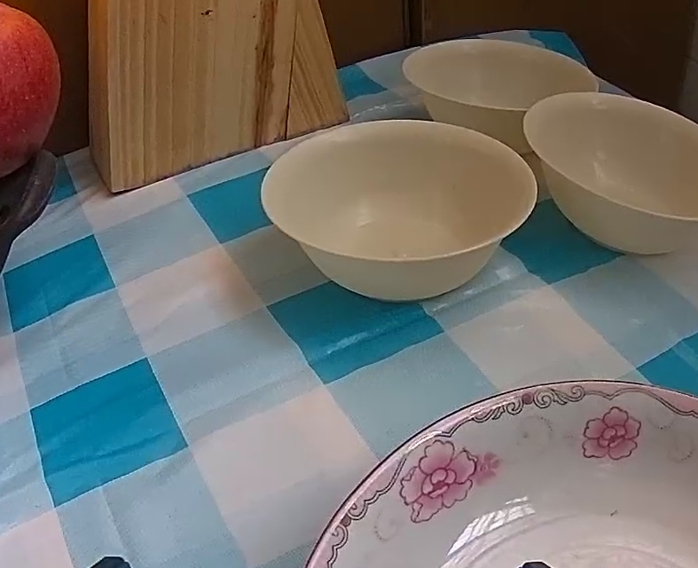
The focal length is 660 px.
1. depth from camera for the spot at pixel (380, 297)
Roughly is fine. Write numbers in words.
twenty-eight centimetres
2. Which sits closer to the camera, the spot at pixel (229, 304) or the spot at pixel (643, 437), in this frame?
the spot at pixel (643, 437)
3. The spot at pixel (696, 319) — depth? Roughly is fine. Write numbers in words.
twenty-seven centimetres
